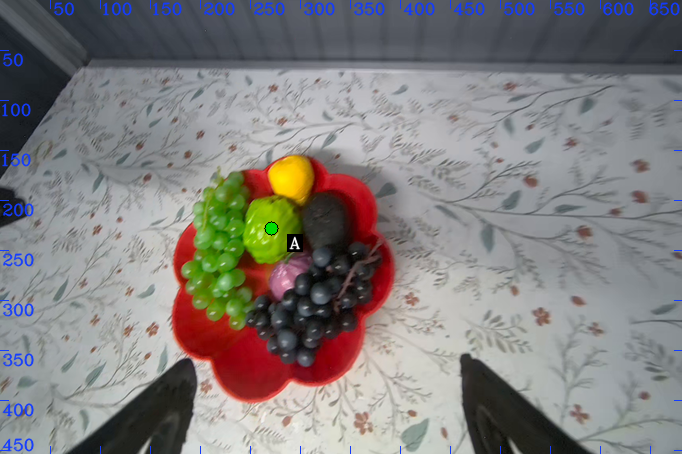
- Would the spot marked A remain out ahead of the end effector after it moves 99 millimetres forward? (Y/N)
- Y
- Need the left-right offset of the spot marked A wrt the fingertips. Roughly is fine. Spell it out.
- Left sixty-two millimetres
